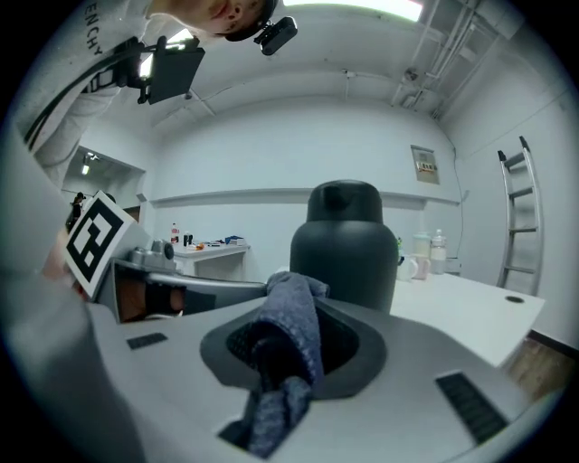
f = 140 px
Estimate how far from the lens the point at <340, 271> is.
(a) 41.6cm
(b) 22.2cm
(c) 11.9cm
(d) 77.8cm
(c) 11.9cm
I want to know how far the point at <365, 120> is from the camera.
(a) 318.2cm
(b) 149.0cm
(b) 149.0cm
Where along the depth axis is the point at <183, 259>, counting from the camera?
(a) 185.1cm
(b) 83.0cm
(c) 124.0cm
(b) 83.0cm
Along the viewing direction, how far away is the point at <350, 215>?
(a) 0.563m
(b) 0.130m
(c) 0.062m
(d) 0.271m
(b) 0.130m
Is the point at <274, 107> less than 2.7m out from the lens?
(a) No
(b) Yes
(b) Yes
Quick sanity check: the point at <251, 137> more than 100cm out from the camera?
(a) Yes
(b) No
(a) Yes
